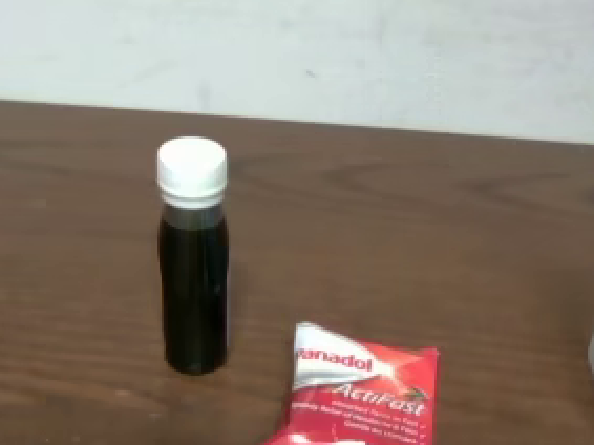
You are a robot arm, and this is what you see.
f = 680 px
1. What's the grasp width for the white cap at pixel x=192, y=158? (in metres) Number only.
0.028
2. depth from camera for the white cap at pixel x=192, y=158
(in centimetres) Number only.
28.9
